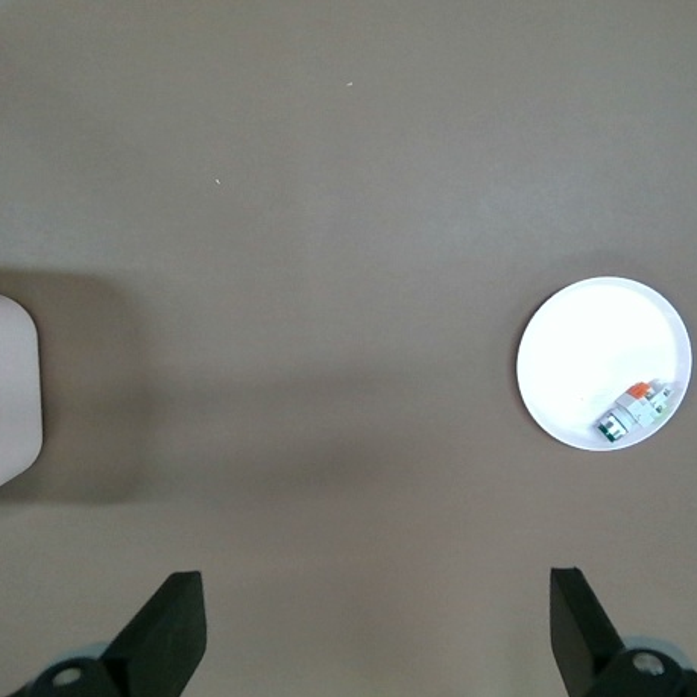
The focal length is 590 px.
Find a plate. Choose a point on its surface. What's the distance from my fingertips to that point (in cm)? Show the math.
Where the fingertips would meet: at (377, 580), depth ≈ 16.4 cm
Plate: at (606, 334), depth ≈ 62.5 cm
Ahead = object depth − fingertip depth = 62.5 − 16.4 = 46.1 cm
Right of the fingertips ≈ 21.3 cm
Down from the fingertips ≈ -9.4 cm
Straight-line distance = √(ahead² + right² + down²) = √(46.1² + 21.3² + (-9.4)²) = 51.6 cm
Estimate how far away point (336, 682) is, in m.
0.687
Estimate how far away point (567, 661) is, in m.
0.131
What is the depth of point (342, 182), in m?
0.604
